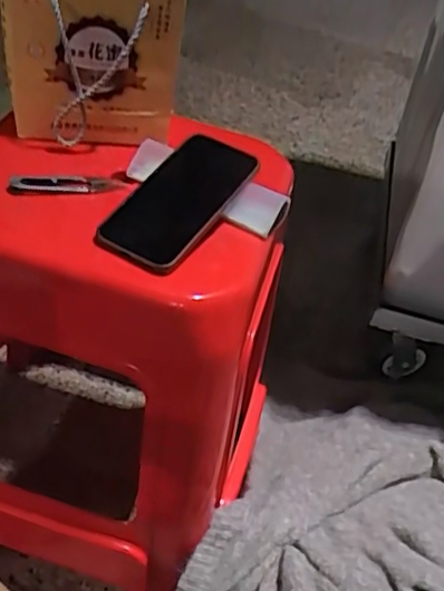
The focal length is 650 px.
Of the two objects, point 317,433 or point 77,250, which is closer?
point 77,250

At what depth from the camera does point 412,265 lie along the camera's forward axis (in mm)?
1020

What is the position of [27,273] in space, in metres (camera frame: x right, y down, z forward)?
(-0.159, -0.016, 0.526)

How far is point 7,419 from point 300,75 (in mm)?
1277

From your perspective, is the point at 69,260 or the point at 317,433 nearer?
the point at 69,260

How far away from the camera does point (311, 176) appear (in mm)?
1411

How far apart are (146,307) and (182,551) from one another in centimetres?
32.7

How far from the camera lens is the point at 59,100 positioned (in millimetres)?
620

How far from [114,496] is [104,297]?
19.82 inches

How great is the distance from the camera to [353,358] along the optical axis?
1132mm

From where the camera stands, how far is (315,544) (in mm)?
724

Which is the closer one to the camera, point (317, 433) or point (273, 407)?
point (317, 433)

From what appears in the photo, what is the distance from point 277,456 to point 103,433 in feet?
0.91

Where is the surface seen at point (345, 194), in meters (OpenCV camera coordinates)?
(0.246, -0.196, 1.372)

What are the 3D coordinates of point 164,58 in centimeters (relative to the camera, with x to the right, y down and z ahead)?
(-5.3, -20.6, 60.7)

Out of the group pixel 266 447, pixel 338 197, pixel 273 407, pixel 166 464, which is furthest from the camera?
pixel 338 197

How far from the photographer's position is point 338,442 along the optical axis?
90.6 cm

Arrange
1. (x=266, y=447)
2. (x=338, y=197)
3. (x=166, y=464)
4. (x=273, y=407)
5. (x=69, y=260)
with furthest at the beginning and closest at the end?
(x=338, y=197) → (x=273, y=407) → (x=266, y=447) → (x=166, y=464) → (x=69, y=260)

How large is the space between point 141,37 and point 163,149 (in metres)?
0.09

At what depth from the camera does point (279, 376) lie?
1118mm

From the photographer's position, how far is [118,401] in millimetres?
1022

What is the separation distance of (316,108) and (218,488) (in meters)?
1.33

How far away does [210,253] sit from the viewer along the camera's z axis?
0.56 metres
